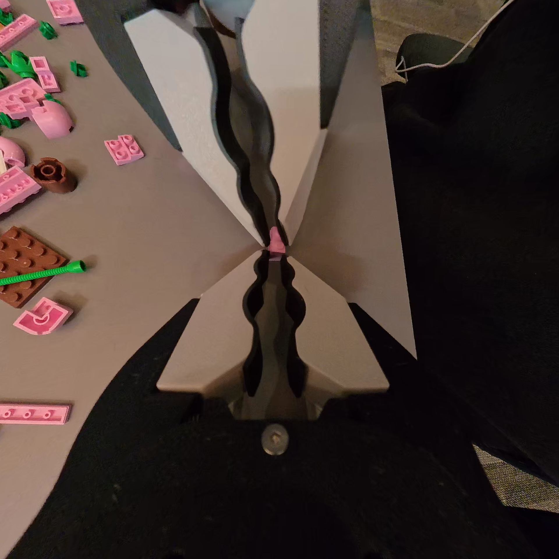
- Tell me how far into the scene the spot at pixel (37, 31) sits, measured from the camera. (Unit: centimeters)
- ~15.5 cm
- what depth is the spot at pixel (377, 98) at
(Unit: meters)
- ~0.206 m
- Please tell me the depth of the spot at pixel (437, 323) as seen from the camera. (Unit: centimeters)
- ~16.8 cm
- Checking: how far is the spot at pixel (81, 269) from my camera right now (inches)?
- ~4.9 in
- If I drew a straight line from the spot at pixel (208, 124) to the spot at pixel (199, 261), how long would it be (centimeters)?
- ~7.5 cm
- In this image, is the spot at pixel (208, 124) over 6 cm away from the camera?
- Yes
